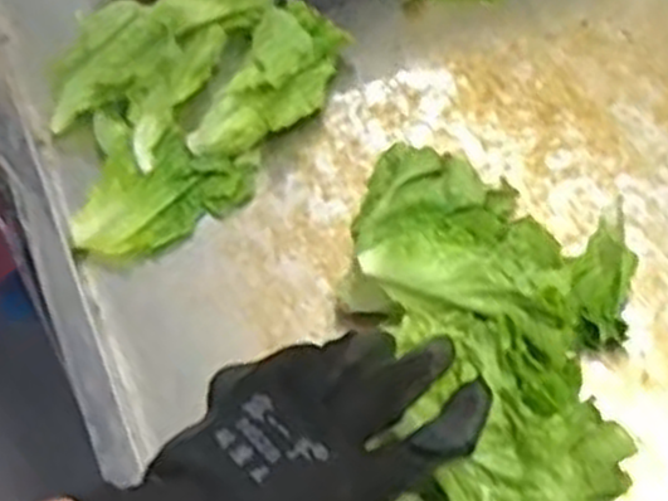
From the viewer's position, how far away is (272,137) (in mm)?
601

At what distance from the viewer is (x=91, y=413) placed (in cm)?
52.1

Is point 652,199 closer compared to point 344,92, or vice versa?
point 652,199

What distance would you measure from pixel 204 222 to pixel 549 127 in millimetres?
212

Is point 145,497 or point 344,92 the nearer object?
point 145,497

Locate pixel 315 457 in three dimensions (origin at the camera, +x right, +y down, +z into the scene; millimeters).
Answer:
(-7, 81, 390)

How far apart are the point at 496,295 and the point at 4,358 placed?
958mm

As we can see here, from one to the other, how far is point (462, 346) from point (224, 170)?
198 mm

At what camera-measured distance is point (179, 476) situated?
15.59 inches

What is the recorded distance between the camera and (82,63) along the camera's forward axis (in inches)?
24.40

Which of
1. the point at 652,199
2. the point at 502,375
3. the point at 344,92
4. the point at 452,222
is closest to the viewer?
the point at 502,375

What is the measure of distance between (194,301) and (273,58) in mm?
146

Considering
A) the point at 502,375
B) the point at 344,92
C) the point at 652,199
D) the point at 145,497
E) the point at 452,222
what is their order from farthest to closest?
the point at 344,92
the point at 652,199
the point at 452,222
the point at 502,375
the point at 145,497

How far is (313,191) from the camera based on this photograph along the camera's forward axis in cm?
59.0

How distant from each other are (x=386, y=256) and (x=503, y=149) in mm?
141

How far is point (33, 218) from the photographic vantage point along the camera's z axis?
1.901 ft

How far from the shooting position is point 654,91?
0.597 m

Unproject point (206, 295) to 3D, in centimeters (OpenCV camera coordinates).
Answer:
(-6.9, 2.5, 56.6)

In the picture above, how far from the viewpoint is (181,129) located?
60.8 centimetres

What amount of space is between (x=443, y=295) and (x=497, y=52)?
215mm

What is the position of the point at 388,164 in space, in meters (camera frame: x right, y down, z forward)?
(0.032, -0.050, 0.576)

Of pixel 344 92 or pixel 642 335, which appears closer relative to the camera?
pixel 642 335

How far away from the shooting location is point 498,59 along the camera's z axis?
620 mm
